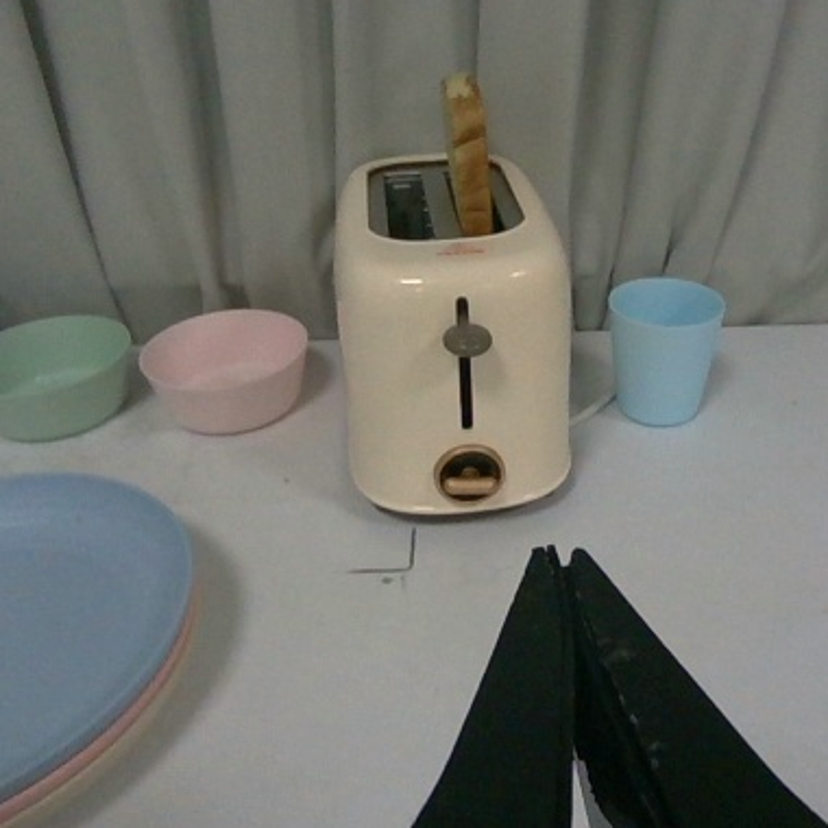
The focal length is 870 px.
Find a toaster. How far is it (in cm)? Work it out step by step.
Pixel: (449, 317)
Edge pixels: (340, 341), (569, 326)
Apparent size = √((569 - 340)² + (341 - 326)²) = 229 px
True size ≈ 12.4 cm
Depth = focal length · true size / apparent size = 870 · 12.4 / 229 = 47.1 cm
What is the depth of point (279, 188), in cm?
61.9
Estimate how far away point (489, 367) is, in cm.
45.8
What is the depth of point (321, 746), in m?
0.377
